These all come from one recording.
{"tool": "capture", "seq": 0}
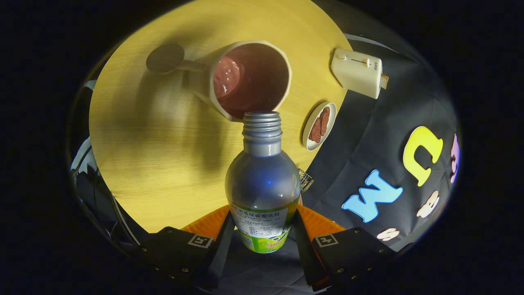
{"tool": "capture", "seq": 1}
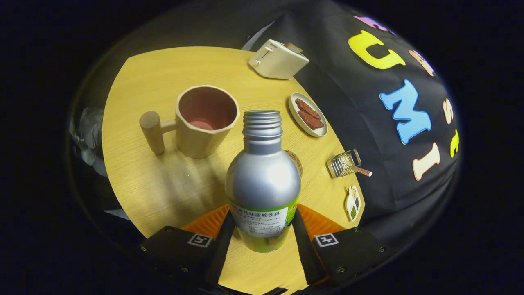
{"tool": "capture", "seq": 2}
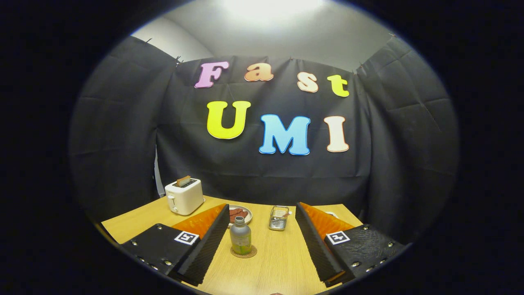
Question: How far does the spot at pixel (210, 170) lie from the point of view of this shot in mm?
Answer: 886 mm from the camera.

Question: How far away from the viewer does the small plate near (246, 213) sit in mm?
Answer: Somewhere near 580 mm.

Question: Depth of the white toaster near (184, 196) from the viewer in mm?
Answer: Approximately 532 mm.

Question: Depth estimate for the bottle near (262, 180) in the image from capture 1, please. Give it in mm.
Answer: 85 mm or so.

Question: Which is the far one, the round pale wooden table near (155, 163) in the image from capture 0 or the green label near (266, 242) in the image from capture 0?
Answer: That would be the round pale wooden table.

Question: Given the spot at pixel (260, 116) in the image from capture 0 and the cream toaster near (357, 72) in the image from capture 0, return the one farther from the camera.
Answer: The cream toaster near (357, 72) in the image from capture 0.

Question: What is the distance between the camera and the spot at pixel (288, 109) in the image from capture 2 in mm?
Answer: About 836 mm from the camera.

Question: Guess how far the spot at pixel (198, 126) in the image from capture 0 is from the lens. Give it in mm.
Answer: The camera is 218 mm from the spot at pixel (198, 126) in the image from capture 0.

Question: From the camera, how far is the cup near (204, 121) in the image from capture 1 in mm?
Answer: Roughly 251 mm.

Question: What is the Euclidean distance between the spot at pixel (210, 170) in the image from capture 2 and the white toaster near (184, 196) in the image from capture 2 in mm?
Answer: Best guess: 370 mm.

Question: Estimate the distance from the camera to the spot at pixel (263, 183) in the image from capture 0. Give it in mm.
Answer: The camera is 86 mm from the spot at pixel (263, 183) in the image from capture 0.

